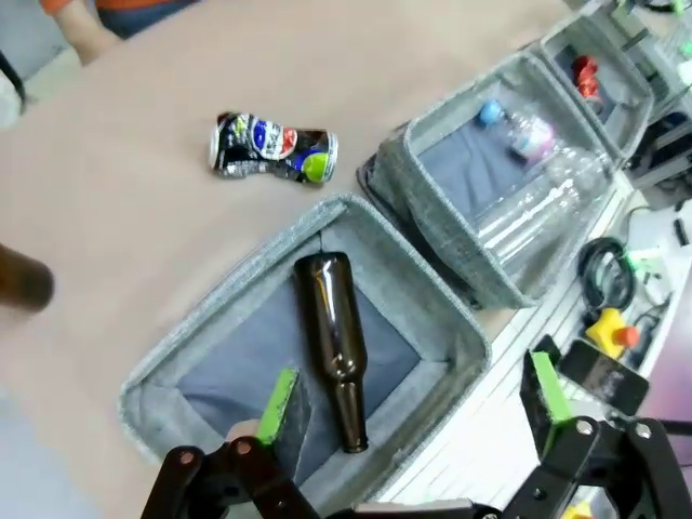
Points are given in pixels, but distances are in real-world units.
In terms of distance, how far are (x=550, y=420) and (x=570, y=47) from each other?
80.1cm

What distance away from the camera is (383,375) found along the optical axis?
1.314ft

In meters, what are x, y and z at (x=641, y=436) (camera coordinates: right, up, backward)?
(0.079, -0.046, -0.076)

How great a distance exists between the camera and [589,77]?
0.554 m

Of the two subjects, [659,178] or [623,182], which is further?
[659,178]

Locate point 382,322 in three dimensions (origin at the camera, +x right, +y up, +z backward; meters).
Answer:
(0.038, -0.061, -0.411)

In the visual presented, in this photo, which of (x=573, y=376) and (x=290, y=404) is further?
(x=573, y=376)

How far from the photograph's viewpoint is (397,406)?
1.291 ft

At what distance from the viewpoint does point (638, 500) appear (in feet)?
0.204

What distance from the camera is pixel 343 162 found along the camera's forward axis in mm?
442

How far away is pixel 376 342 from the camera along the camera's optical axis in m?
0.406

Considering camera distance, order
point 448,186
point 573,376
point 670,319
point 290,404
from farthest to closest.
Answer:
point 670,319 > point 573,376 > point 448,186 > point 290,404

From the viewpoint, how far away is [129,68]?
39.5 cm

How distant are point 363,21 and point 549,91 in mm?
283

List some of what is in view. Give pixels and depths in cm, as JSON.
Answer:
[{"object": "dark can", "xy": [273, 148], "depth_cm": 37.7}]

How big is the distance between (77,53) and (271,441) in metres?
0.548

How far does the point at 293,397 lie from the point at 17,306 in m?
0.342

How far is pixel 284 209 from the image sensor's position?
0.413 meters
